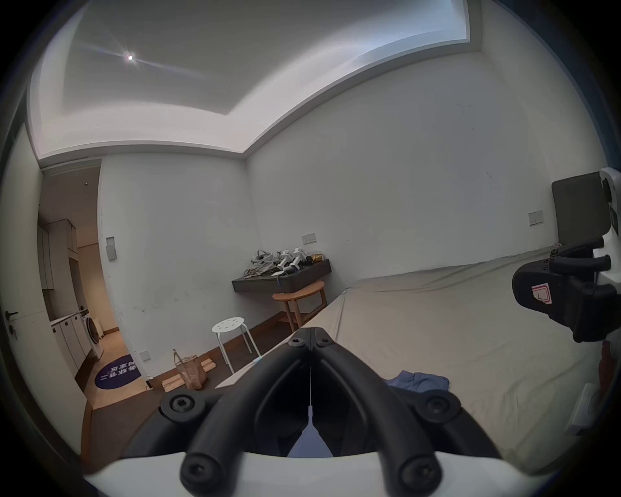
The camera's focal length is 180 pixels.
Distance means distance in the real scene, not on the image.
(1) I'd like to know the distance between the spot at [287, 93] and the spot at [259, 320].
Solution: Looks like 2.72 m.
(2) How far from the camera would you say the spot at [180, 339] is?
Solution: Roughly 1.34 m from the viewpoint.
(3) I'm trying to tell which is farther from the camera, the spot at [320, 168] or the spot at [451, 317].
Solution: The spot at [320, 168] is more distant.
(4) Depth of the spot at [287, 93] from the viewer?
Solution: Around 1.56 m.
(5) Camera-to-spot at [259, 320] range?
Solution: 2.13 m, roughly.
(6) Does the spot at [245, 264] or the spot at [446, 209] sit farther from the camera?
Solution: The spot at [245, 264], by depth.
